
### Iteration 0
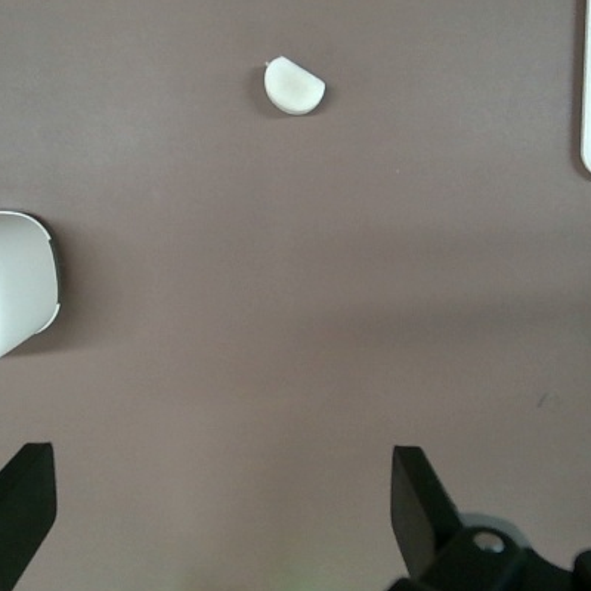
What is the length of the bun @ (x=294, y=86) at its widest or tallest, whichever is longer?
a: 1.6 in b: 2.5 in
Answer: b

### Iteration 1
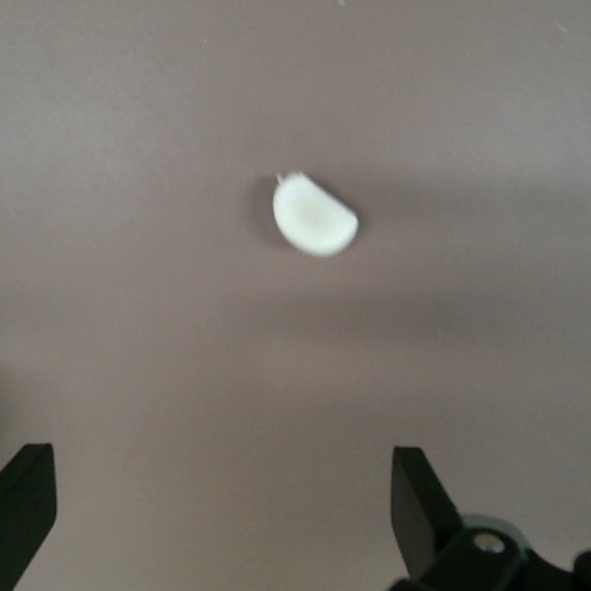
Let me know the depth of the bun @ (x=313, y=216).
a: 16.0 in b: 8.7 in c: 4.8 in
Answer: a

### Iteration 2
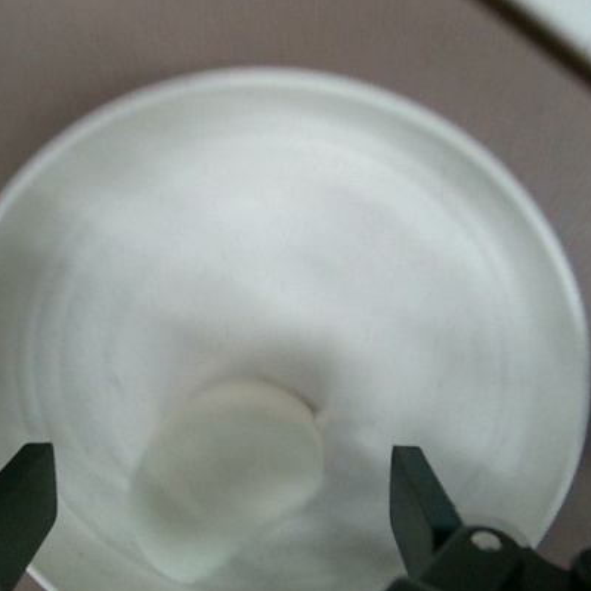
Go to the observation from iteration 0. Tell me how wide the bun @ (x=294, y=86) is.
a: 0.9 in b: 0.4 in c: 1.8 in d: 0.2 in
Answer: c
